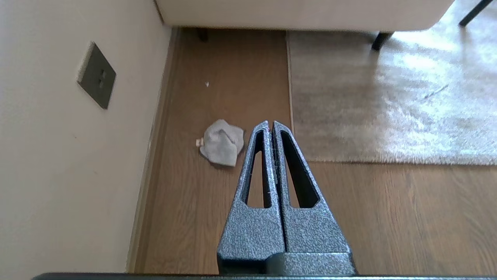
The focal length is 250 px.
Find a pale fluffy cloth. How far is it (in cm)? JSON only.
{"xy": [219, 144], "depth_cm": 73.2}
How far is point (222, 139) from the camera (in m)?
0.73
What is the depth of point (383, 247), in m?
0.68
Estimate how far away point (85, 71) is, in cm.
40.2
